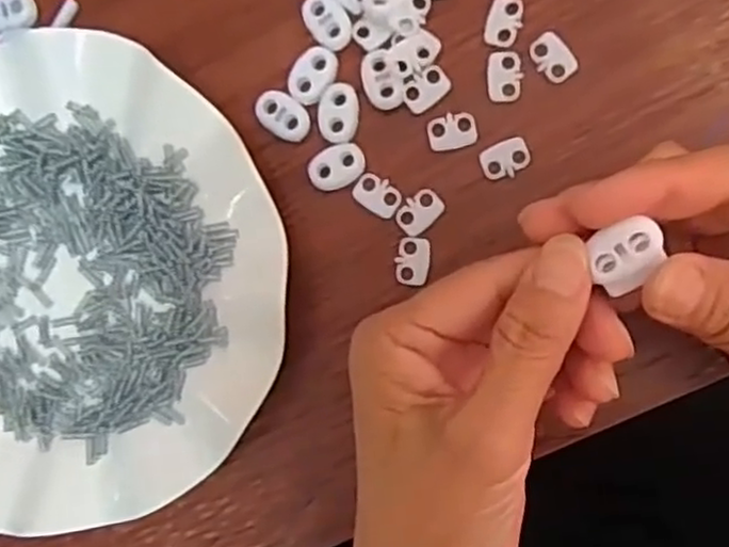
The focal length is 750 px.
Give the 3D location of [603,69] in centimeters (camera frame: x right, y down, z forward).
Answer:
(9.3, -7.7, 29.3)

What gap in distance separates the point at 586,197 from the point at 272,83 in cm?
15.5

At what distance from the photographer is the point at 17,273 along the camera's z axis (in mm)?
323

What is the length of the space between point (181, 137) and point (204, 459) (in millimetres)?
123

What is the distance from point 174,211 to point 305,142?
5.8 cm

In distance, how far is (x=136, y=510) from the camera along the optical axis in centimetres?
29.0

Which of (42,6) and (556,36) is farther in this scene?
(42,6)

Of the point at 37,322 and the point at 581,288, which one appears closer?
the point at 581,288

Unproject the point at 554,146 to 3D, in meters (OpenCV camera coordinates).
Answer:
(0.075, -0.048, 0.295)

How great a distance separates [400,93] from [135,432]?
0.558 ft

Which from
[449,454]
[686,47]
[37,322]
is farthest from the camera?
[37,322]

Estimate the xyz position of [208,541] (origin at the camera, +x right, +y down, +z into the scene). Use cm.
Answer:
(-6.5, 11.3, 31.1)

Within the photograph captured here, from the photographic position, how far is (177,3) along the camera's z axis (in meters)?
0.325

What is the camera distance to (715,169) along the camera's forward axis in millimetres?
199

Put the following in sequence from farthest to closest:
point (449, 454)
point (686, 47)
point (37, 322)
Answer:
point (37, 322) > point (686, 47) > point (449, 454)

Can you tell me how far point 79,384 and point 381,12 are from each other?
0.191m

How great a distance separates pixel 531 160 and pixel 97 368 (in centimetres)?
19.3

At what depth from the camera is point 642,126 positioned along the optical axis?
29.0cm

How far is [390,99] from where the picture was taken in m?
0.303

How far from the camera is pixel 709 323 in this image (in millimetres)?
202

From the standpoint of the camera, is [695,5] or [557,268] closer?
[557,268]

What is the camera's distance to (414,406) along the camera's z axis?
21.3 cm

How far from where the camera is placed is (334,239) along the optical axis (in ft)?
1.009
